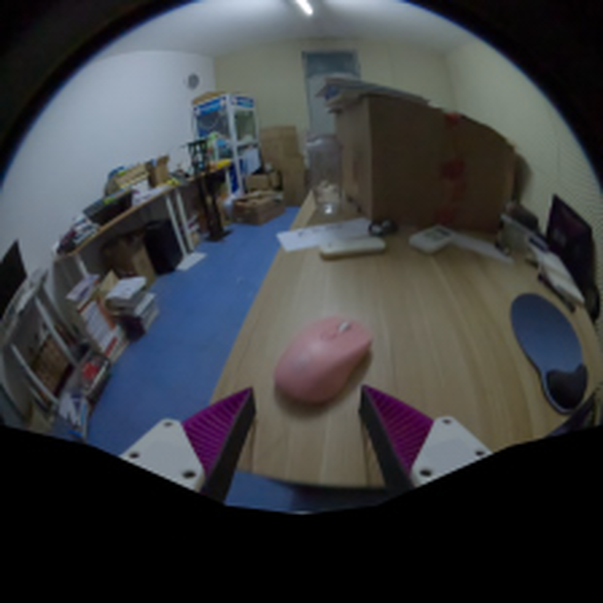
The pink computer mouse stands 0.034 meters high.
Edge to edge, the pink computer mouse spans 0.061 meters.
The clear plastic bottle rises 0.201 meters from the table.
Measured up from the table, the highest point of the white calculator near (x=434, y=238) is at 0.020 meters.
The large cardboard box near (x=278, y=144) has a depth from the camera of 2.714 meters.
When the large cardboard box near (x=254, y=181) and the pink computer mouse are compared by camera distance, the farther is the large cardboard box.
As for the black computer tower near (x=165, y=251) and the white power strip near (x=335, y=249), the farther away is the black computer tower.
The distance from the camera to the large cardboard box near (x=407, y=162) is 0.403 meters.
